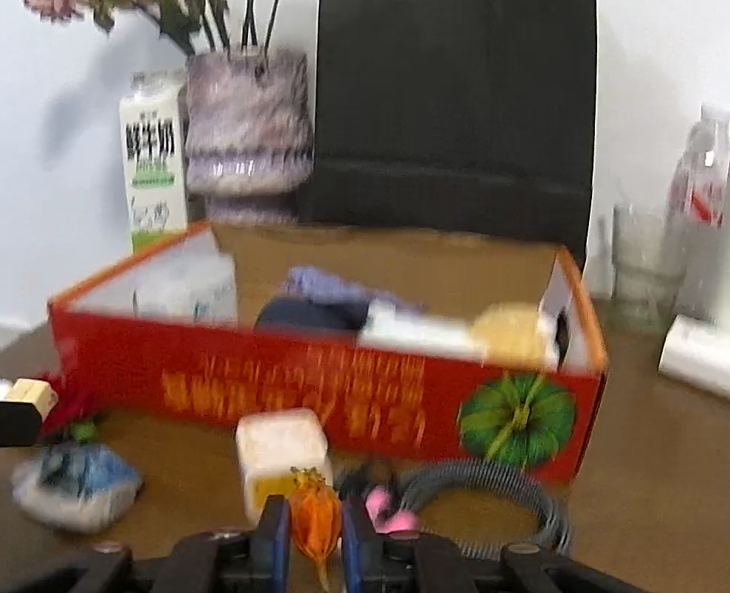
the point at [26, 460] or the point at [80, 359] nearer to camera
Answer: the point at [26, 460]
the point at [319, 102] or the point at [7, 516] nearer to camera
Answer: the point at [7, 516]
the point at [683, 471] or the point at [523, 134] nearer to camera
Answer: the point at [683, 471]
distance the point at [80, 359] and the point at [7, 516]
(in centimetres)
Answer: 11.8 centimetres
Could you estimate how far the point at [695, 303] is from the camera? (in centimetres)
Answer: 46.6 centimetres
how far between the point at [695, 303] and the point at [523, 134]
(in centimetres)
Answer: 23.0 centimetres
